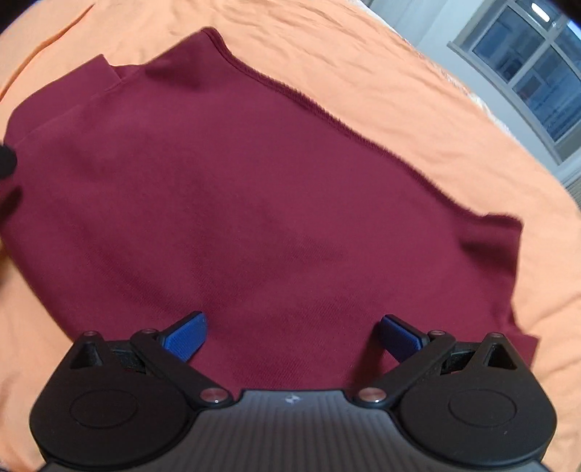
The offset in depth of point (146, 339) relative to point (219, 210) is -3 inches.
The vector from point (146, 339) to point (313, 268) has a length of 4 inches.
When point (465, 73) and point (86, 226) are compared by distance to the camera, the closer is point (86, 226).
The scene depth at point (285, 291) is 6 inches.
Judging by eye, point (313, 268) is 7 inches from the camera.
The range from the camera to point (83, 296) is 5 inches.
